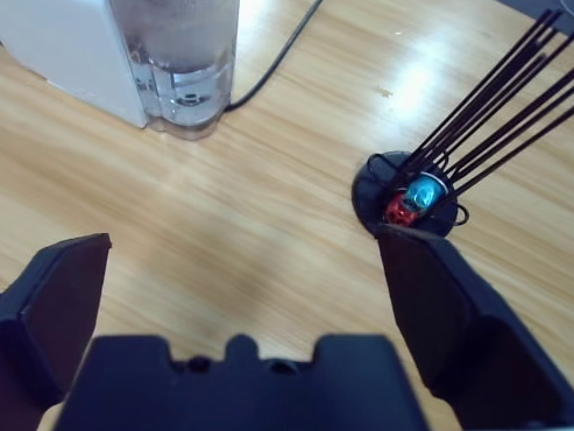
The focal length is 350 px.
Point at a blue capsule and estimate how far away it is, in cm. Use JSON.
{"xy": [425, 190], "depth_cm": 29.6}
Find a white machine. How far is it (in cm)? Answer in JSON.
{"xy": [133, 34], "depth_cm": 25.7}
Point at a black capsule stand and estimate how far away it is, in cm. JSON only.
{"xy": [371, 193], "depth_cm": 36.0}
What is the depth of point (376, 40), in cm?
43.0
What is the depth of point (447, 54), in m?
0.43
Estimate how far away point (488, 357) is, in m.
0.08
